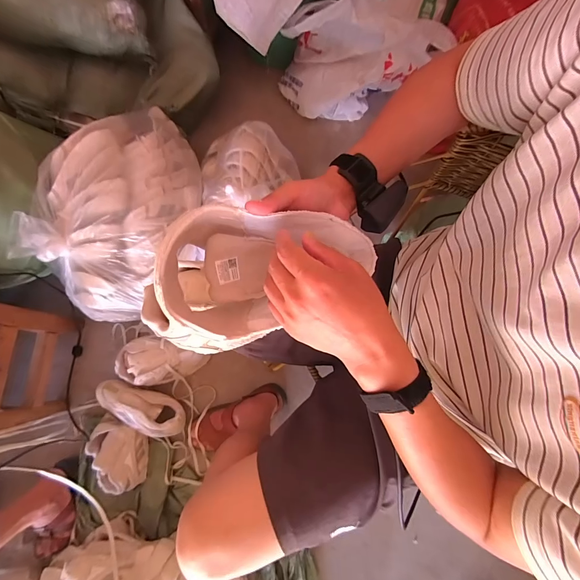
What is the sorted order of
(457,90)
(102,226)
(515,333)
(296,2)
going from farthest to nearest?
(296,2) > (102,226) > (457,90) > (515,333)

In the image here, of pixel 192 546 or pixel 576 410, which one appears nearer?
pixel 576 410

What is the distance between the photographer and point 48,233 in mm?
647

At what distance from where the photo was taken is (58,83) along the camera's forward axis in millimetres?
836

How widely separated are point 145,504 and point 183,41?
126.7cm

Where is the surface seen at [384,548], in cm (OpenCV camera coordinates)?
(23.3, 64.0, 76.5)

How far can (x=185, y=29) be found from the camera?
0.87m

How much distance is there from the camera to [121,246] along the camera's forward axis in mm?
660

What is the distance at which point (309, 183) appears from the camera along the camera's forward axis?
1.135 feet

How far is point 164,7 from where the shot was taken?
2.805 ft

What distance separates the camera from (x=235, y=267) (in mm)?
343

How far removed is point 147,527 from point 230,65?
1424mm

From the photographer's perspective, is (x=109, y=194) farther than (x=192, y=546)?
Yes

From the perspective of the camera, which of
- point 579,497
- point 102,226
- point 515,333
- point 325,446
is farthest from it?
point 102,226

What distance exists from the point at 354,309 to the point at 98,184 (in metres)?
0.64

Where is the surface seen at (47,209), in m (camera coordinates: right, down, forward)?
(-0.510, -0.169, 0.649)

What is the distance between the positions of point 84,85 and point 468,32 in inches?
40.85

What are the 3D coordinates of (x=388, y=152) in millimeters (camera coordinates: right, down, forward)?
(122, -170, 383)

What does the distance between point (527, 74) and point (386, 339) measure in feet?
0.84

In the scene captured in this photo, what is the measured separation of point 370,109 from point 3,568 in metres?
1.61

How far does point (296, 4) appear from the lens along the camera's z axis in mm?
838

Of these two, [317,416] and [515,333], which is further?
[317,416]

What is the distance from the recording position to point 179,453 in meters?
0.88
